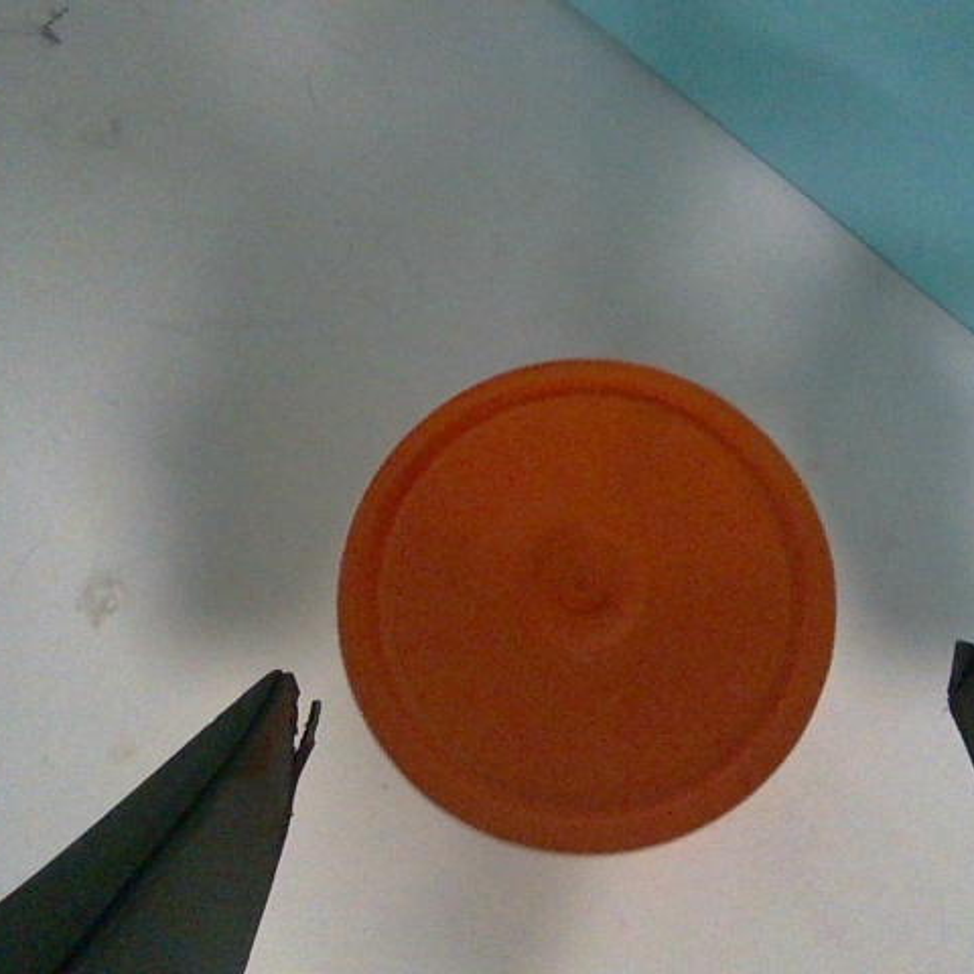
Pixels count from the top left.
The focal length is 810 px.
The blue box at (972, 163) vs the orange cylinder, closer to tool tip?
The orange cylinder

